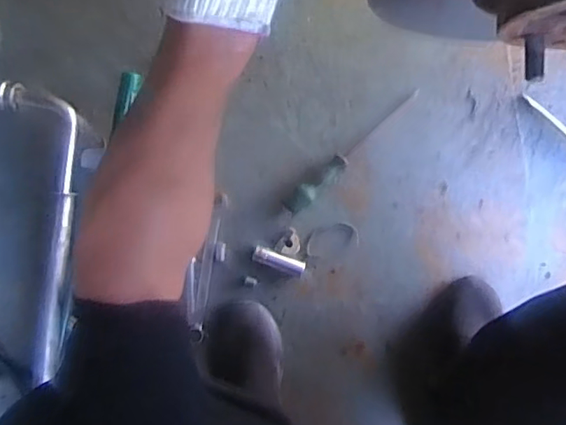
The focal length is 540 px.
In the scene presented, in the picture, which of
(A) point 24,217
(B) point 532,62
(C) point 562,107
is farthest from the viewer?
(A) point 24,217

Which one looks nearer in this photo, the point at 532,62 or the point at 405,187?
the point at 532,62

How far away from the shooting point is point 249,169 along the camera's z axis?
0.807 meters

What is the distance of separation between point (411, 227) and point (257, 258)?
0.756 feet

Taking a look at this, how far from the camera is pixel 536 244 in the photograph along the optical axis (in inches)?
30.68

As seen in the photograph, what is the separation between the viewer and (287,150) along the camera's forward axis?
0.796 metres

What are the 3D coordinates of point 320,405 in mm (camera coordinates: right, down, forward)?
(57, 290, 808)

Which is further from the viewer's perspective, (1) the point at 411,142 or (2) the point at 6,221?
(2) the point at 6,221

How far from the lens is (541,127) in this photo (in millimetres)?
763

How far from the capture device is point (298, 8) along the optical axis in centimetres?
76.4

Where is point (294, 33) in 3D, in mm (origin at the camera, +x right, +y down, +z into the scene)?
(17, -255, 769)

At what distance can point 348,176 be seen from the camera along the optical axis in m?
0.785

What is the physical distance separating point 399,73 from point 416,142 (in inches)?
4.02

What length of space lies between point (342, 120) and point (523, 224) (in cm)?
30.7

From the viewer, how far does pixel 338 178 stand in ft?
2.566

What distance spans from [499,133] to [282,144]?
1.030 feet

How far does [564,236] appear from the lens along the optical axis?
2.548 ft

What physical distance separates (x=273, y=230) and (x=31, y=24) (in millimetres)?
458

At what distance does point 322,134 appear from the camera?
78.7 cm

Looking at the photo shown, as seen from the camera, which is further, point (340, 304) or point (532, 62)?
point (340, 304)

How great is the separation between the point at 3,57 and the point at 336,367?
0.658 meters

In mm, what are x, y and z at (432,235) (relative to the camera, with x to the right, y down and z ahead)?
(220, 34, 786)

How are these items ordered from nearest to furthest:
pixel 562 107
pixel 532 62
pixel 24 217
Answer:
pixel 532 62 < pixel 562 107 < pixel 24 217
